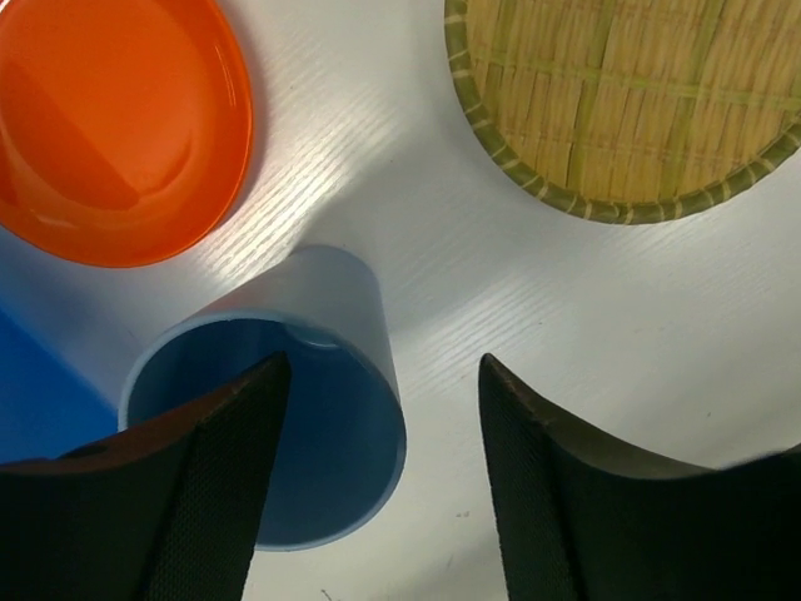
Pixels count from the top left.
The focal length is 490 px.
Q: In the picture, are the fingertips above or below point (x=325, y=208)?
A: below
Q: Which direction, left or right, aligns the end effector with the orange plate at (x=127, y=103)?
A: left
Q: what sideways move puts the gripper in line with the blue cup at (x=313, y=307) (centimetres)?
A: left by 1.9 centimetres
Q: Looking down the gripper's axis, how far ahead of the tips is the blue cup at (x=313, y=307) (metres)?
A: 0.009 metres
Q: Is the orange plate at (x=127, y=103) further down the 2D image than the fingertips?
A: no
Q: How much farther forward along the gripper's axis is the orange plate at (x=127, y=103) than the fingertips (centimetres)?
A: 13.3 centimetres
